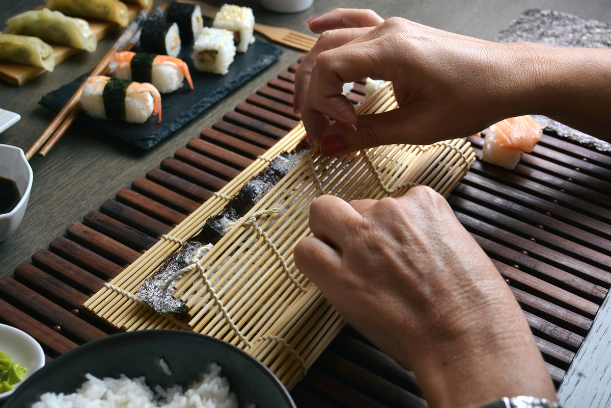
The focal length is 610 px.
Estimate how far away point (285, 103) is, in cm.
55.2
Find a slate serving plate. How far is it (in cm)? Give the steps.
Location: (176, 100)
Endpoints: (43, 105), (281, 54)
Apparent span = √((281 - 43)² + (105 - 54)²) = 243 px
Physical span ≈ 22.3 cm
Depth = focal length × physical span / apparent span = 610 × 22.3 / 243 = 56.0 cm
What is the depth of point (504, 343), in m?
0.309
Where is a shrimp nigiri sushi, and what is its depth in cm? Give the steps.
Location: (151, 70)
Endpoints: (110, 61), (192, 80)
Apparent span = √((192 - 110)² + (80 - 61)²) = 84 px
Physical span ≈ 7.7 cm
Depth = focal length × physical span / apparent span = 610 × 7.7 / 84 = 55.9 cm
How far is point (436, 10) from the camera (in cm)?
69.6
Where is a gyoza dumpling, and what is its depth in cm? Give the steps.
Location: (54, 28)
Endpoints: (9, 18), (97, 37)
Apparent span = √((97 - 9)² + (37 - 18)²) = 90 px
Physical span ≈ 9.0 cm
Depth = focal length × physical span / apparent span = 610 × 9.0 / 90 = 61.0 cm
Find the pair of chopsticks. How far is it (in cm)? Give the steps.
Location: (76, 98)
Endpoints: (28, 159), (149, 10)
Apparent span = √((149 - 28)² + (159 - 10)²) = 192 px
Physical span ≈ 16.9 cm
Depth = focal length × physical span / apparent span = 610 × 16.9 / 192 = 53.7 cm
